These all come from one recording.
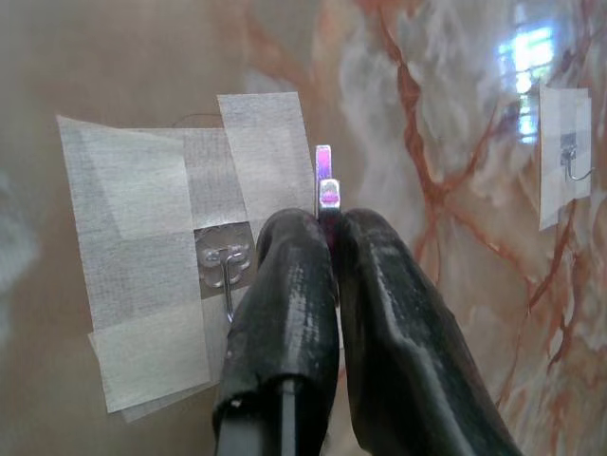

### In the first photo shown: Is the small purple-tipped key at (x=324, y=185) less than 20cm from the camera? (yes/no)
yes

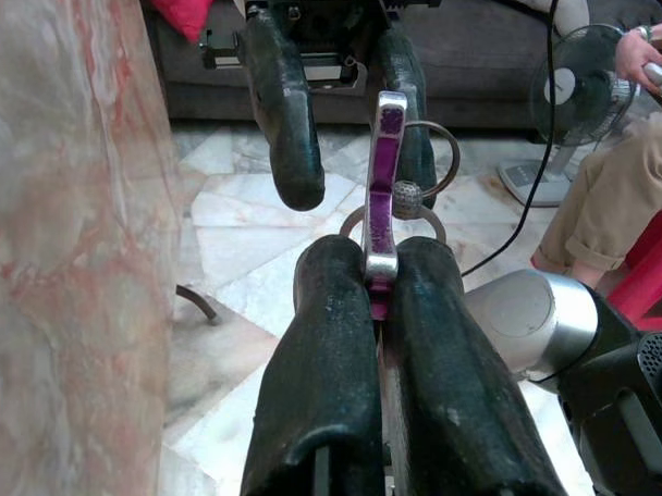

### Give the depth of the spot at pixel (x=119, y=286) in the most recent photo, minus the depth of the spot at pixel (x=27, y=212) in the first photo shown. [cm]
40.1cm

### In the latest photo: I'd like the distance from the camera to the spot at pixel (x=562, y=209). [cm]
91.2cm

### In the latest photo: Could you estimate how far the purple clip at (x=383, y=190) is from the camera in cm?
9.7cm

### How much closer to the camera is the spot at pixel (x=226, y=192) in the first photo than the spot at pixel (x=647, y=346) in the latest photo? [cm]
12.8cm

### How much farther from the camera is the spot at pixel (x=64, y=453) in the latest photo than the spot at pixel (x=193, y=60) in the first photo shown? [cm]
21.6cm

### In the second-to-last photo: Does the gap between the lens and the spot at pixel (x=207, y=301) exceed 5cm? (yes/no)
yes

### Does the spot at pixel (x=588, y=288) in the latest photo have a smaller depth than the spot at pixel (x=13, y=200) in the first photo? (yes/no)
no

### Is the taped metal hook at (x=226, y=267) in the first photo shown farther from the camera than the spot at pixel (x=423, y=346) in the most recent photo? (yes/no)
yes

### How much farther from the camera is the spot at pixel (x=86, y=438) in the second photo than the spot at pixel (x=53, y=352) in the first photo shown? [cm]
27.2cm

